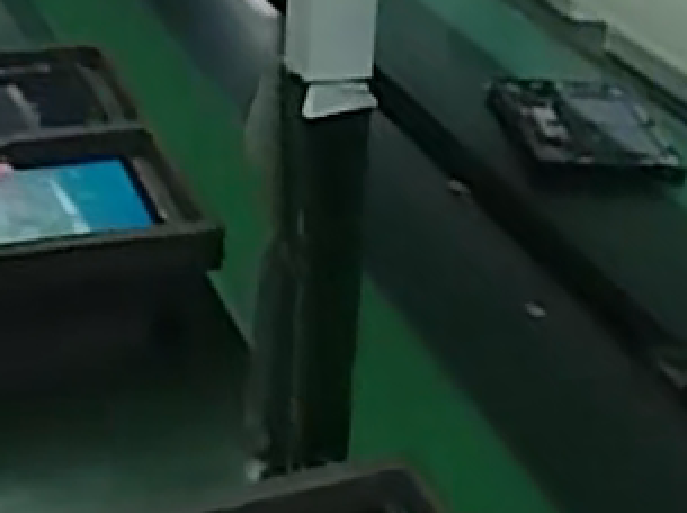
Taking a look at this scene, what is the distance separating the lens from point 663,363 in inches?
46.68

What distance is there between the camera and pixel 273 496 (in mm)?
819

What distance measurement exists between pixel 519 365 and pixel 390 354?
0.700 feet

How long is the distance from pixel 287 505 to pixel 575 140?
0.878 m

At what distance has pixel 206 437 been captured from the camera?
1.068 m

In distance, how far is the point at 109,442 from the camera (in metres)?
1.074

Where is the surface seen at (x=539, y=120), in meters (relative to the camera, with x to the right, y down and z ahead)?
(0.227, -0.159, 1.699)

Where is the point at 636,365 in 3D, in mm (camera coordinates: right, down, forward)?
(243, 91, 1207)

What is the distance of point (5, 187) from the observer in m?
1.169

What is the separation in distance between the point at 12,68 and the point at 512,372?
0.572 metres

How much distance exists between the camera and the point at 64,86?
4.878 feet

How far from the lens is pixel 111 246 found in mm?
1090

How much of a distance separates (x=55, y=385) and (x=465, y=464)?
0.315 metres

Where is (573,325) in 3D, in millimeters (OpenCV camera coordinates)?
(199, 60, 1268)

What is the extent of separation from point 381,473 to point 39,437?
33.2cm

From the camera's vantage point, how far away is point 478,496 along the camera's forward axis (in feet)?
3.398

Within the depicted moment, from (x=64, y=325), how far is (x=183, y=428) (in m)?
0.122

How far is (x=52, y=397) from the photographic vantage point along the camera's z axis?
110.7 cm
